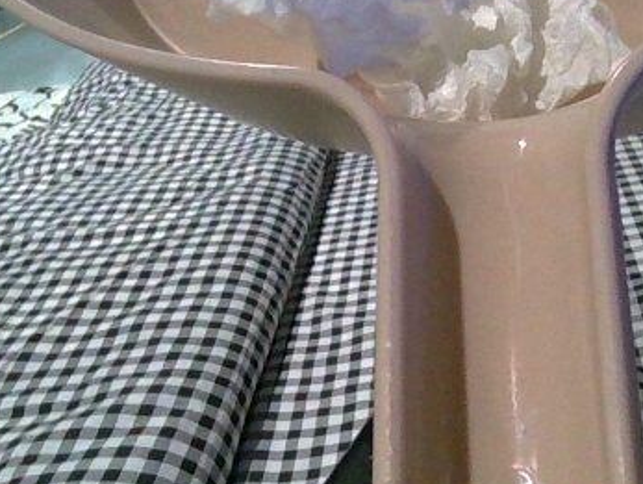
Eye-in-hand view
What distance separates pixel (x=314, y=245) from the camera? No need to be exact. 33 inches
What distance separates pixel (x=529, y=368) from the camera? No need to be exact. 3 inches
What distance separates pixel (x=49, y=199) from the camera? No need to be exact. 35 inches
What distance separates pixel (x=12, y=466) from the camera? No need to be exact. 19 inches
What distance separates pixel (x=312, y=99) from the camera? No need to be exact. 4 inches
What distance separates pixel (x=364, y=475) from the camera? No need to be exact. 3 inches
